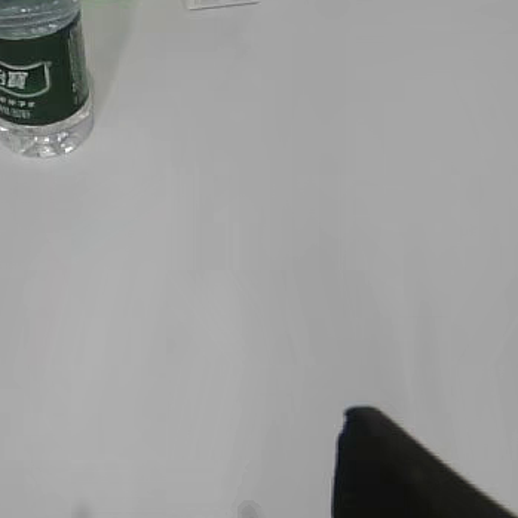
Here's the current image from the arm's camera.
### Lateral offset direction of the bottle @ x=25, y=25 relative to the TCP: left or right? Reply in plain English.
Compared with the jaws, the bottle @ x=25, y=25 is off to the left.

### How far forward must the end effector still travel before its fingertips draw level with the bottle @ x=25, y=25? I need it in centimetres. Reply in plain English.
Only counting the approach direction, the bottle @ x=25, y=25 is forward of the fingertip plane by 28.2cm.

